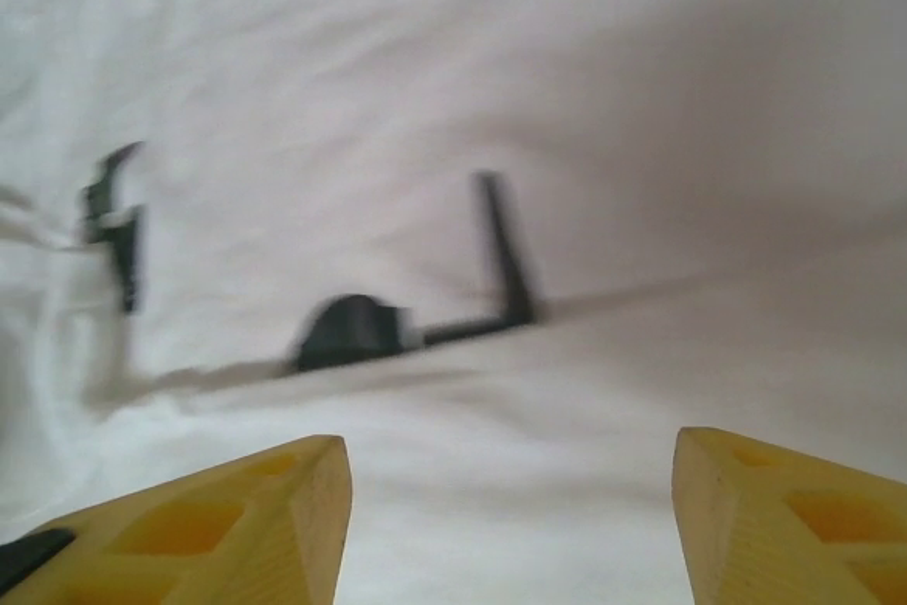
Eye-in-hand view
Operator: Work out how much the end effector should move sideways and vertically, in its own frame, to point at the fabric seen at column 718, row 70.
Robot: right: 4.9 cm and up: 4.5 cm
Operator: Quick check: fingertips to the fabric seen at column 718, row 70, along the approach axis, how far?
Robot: approx. 7.5 cm
